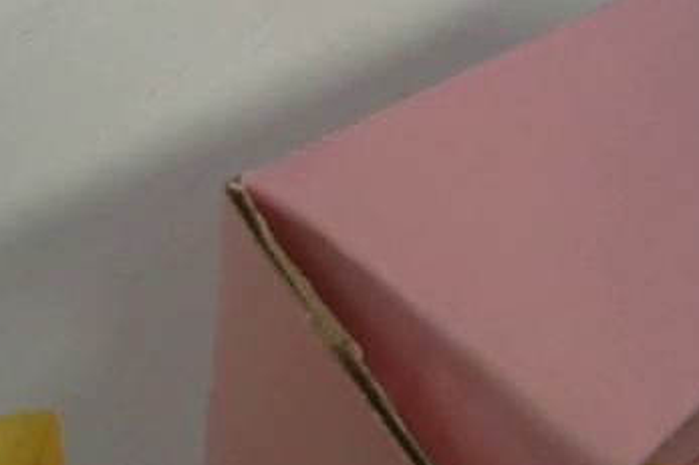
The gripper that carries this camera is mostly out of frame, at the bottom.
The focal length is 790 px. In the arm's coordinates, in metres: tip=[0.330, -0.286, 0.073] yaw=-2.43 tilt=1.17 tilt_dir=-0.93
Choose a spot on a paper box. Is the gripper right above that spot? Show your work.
Paper box: at (565, 238)
Going straight down, the gripper lands at: (251, 449)
Offset right in the image ≈ 0.022 m
Offset up in the image ≈ 0.006 m
Image right, in the arm's axes = (cos(yaw), sin(yaw)) = (cos(-2.43), sin(-2.43)) = (-0.757, -0.653)
Image up, in the arm's axes = (-sin(yaw), cos(yaw)) = (0.653, -0.757)
Move = offset right * image right + offset up * image up = 0.022 * (-0.757, -0.653) + 0.006 * (0.653, -0.757) = (-0.013, -0.019) m
Target = tip + move = (0.330, -0.286) + (-0.013, -0.019) = (0.317, -0.305) m
Length of the move = sqrt((-0.013)^2 + (-0.019)^2) = 0.023 m
Lined up (within 0.02 m)? 0.023 >= 0.02, so no
